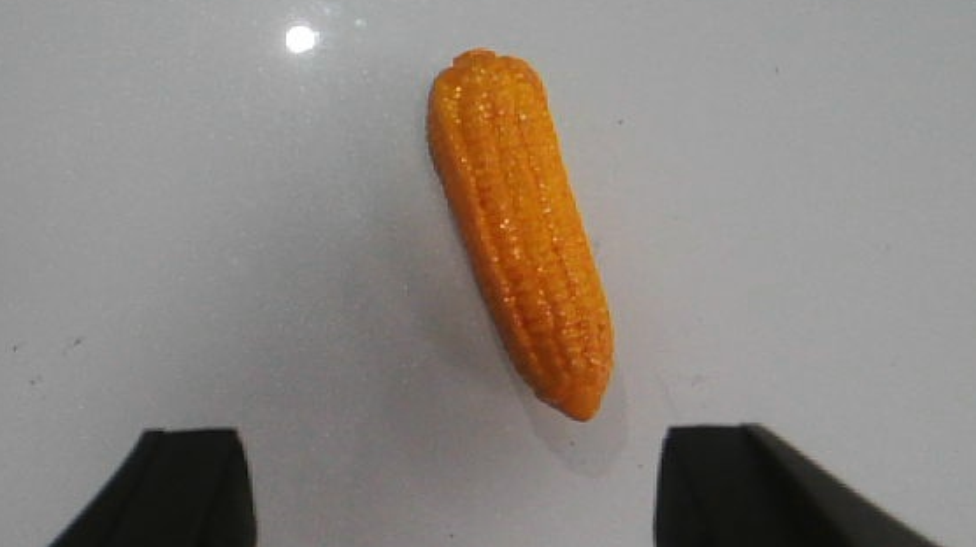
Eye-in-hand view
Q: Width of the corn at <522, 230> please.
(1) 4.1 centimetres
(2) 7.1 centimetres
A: 1
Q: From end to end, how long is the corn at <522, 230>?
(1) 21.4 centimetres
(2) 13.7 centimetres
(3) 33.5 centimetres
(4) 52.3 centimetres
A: 2
